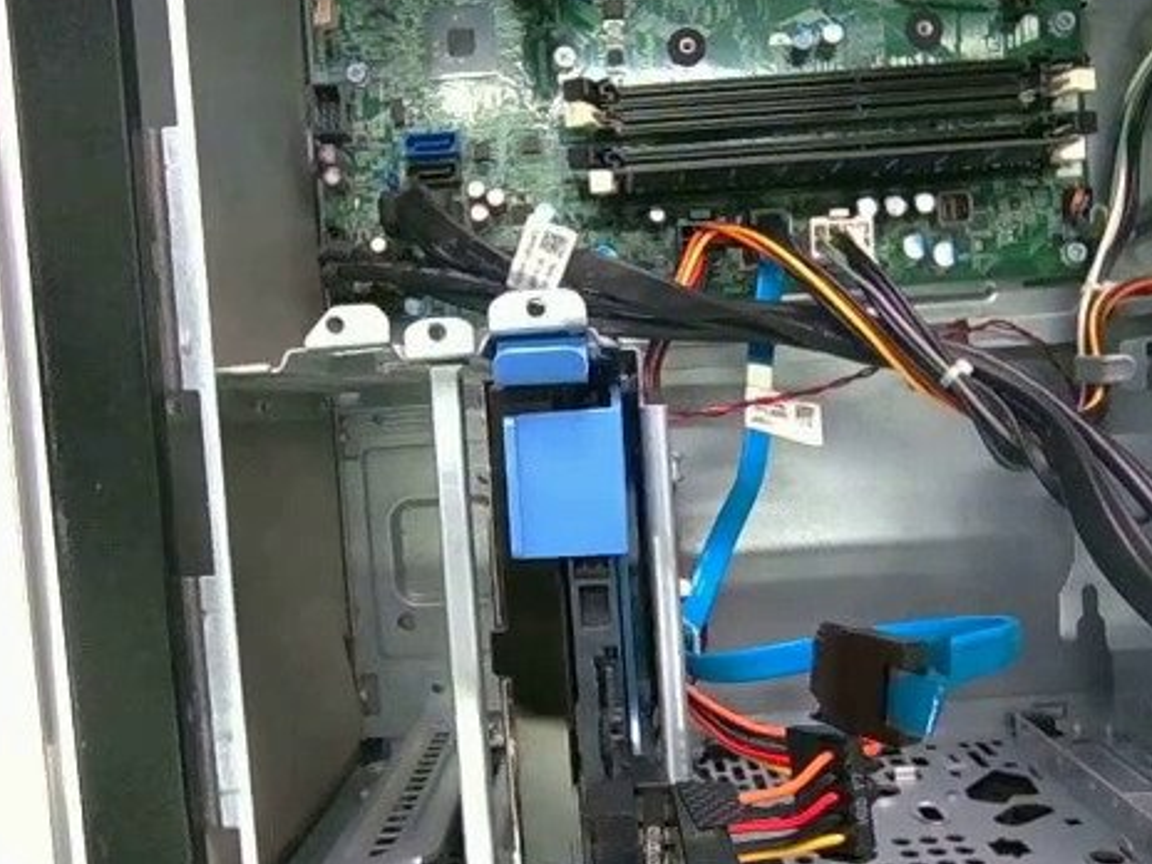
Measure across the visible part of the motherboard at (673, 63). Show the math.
Real span ≈ 24.0 cm
Endpoints: (311, 63), (1083, 63)
Span in the image = 1083 − 311 = 772 px
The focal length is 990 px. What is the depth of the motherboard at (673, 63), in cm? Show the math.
Depth = focal length × real span ÷ span in the image = 990 × 24.0 ÷ 772 = 30.8 cm
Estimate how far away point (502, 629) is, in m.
0.18
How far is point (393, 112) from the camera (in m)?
0.31
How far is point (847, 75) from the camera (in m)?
0.31
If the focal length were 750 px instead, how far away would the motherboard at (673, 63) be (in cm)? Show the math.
Depth = focal length × real span ÷ span in the image = 750 × 24.0 ÷ 772 = 23.3 cm
